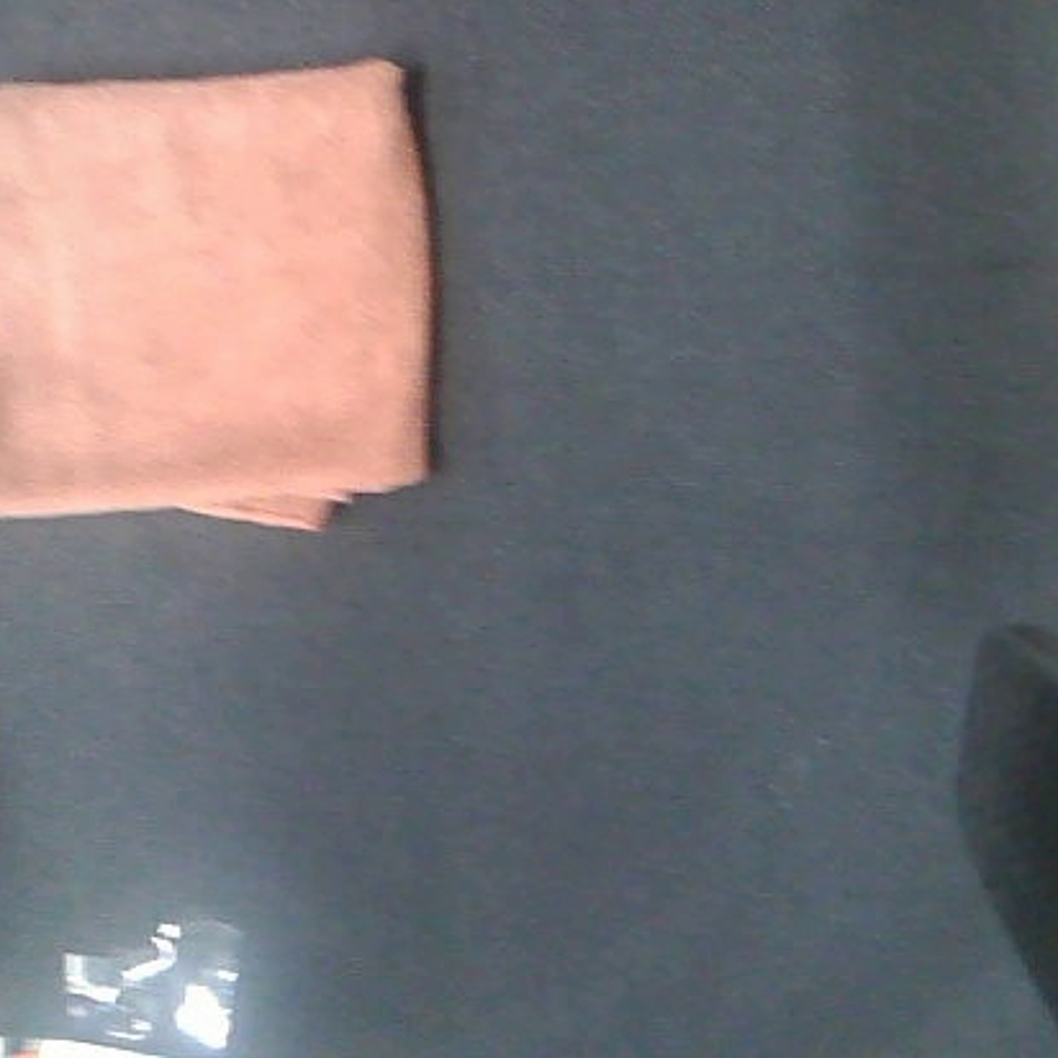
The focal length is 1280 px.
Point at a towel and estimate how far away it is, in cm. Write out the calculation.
Pixel: (183, 288)
Edges: (182, 80), (182, 509)
Size in pixels = 509 - 80 = 429 px
True size ≈ 15.1 cm
Depth = focal length · true size / size in pixels = 1280 · 15.1 / 429 = 45.1 cm
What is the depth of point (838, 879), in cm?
39.2
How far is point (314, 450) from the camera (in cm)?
43.5
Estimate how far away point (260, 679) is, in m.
0.447
